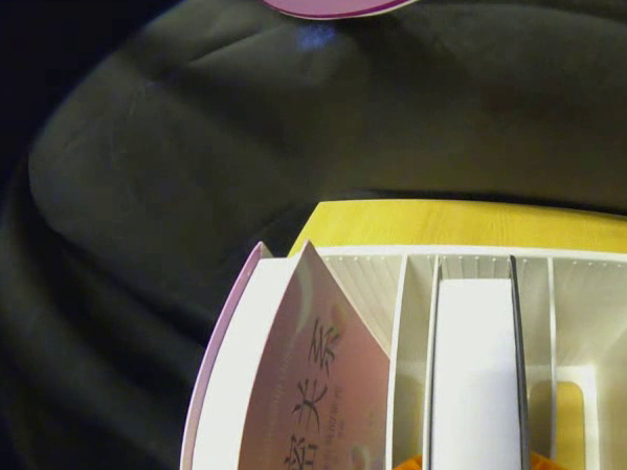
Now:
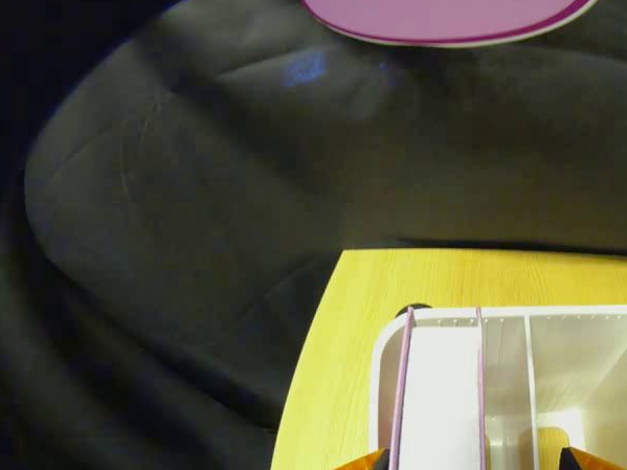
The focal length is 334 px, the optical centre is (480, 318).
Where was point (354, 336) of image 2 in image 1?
hidden
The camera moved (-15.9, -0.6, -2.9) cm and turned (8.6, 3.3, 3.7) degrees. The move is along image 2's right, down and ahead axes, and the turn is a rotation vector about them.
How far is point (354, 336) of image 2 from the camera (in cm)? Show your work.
Same point in image 1: hidden, so can't triangulate
Depth by eye ≈ 40.1 cm
